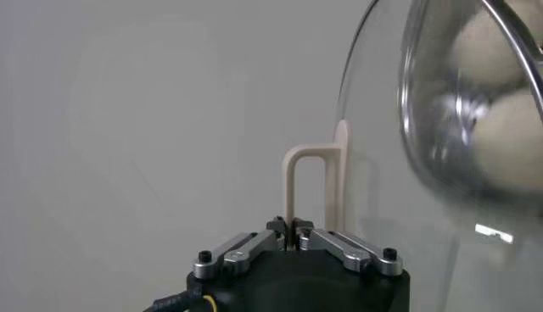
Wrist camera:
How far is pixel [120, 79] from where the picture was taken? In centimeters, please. 50.3 centimetres
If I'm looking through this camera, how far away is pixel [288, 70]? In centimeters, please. 49.6 centimetres
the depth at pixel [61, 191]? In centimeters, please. 54.9 centimetres
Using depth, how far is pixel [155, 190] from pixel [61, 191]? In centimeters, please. 19.4 centimetres
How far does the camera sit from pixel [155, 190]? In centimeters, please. 53.6 centimetres
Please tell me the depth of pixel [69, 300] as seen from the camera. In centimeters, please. 58.6 centimetres
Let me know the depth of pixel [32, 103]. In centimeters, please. 52.6 centimetres
